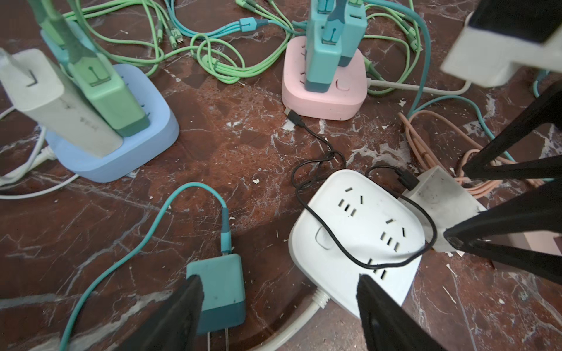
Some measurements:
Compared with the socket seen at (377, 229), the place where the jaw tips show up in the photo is lower.
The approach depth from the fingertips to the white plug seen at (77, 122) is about 76mm.
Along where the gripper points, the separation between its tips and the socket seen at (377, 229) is 67mm.
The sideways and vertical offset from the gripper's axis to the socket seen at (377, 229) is 85mm right and 26mm down.
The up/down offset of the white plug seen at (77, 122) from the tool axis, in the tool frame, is 57mm up.
